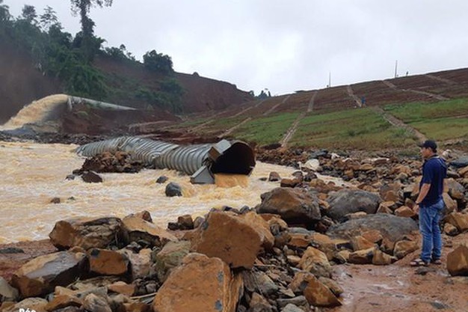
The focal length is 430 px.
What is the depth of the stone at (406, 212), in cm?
751.6
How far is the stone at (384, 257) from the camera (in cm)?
584.4
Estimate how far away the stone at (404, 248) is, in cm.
616.0
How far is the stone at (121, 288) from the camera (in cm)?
394.3
